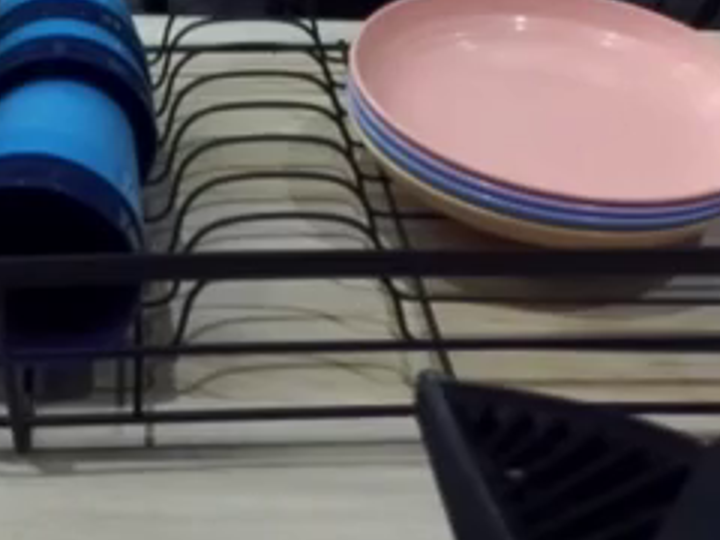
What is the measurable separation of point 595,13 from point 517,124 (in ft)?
0.269

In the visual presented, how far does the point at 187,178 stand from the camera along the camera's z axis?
0.507 m

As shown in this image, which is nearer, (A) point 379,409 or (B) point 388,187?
(A) point 379,409

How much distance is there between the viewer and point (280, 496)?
366 mm

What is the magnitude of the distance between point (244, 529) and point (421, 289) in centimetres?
14.2

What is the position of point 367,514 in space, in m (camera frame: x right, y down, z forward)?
(0.002, 0.081, 0.366)

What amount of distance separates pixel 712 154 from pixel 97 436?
28.2 centimetres

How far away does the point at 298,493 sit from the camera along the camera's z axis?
1.210 ft

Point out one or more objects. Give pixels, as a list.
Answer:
- black wire dish rack (445, 286)

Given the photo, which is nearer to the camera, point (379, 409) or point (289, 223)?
point (379, 409)

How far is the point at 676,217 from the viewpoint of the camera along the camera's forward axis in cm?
42.8

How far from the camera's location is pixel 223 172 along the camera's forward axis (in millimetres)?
514

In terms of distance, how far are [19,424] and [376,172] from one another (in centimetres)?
22.8

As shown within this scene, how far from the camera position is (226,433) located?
38.5 centimetres

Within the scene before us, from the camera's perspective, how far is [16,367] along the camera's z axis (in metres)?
0.350

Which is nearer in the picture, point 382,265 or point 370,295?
point 382,265

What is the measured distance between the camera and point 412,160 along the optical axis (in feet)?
1.419

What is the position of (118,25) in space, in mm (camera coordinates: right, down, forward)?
(-99, -101, 442)
